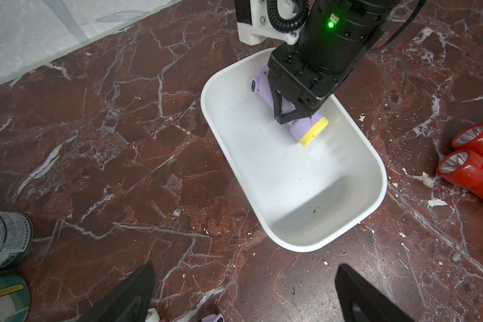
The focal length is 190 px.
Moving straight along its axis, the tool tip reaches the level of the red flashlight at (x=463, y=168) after 162 millimetres.
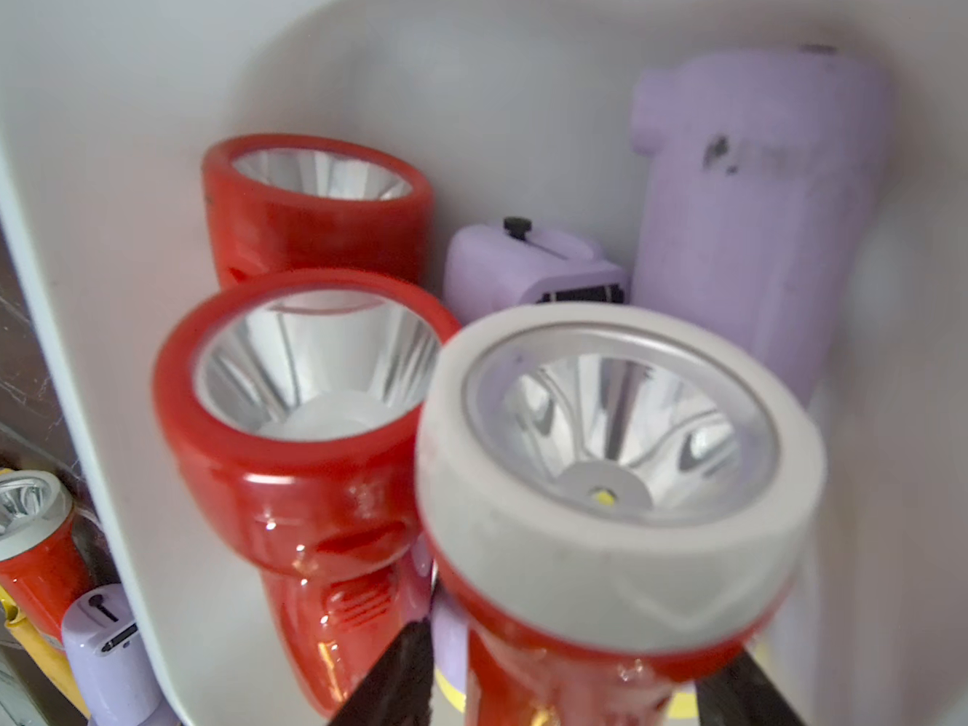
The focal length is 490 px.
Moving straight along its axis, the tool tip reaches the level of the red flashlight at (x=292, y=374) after 16 millimetres.
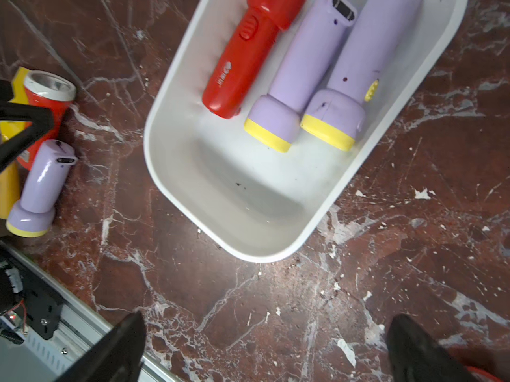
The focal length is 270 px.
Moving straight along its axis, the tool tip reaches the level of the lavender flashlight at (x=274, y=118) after 150 millimetres.
